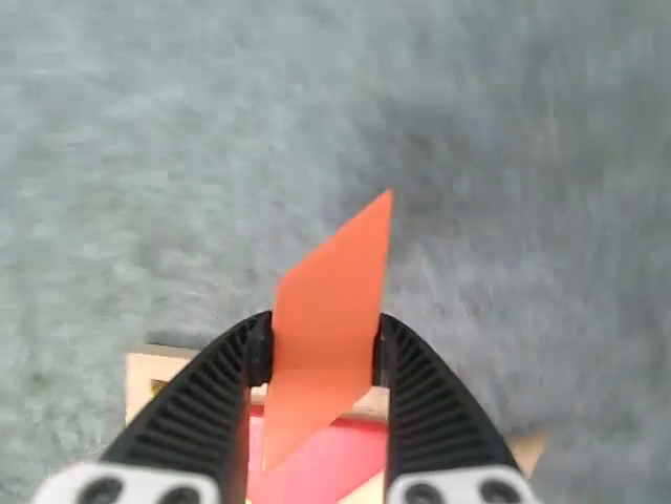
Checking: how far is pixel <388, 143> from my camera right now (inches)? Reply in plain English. Roughly 6.3 in from the viewpoint.
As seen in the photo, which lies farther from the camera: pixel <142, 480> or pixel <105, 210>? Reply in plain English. Pixel <105, 210>.
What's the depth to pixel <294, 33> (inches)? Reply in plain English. 6.3 in.
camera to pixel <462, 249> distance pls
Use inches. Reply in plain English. I'd say 6.4 in.
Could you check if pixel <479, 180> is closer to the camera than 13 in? yes
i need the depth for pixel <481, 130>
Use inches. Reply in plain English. 6.2 in from the camera.
